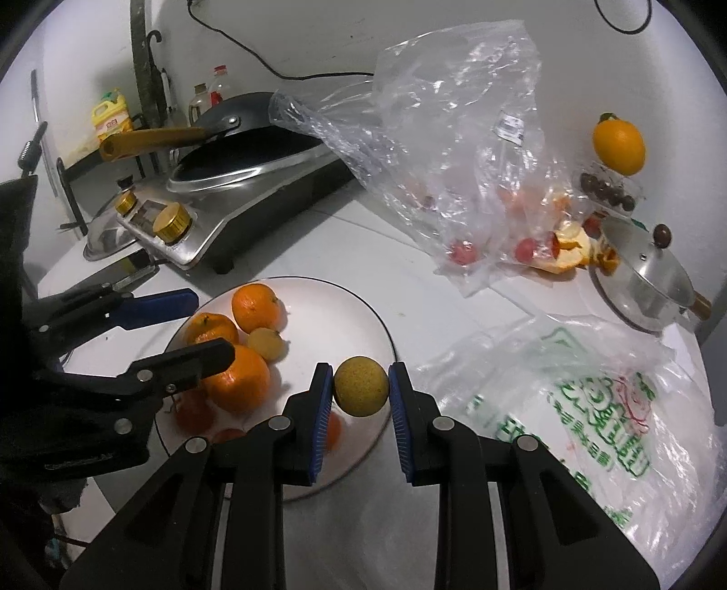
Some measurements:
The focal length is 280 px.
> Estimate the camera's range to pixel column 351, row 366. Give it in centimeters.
11.6 cm
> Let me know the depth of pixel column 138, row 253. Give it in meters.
0.316 m
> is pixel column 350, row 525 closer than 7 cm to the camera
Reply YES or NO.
NO
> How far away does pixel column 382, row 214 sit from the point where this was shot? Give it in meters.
0.364 m
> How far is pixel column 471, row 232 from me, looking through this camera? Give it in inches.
10.0 in
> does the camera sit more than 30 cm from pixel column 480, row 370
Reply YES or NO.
NO
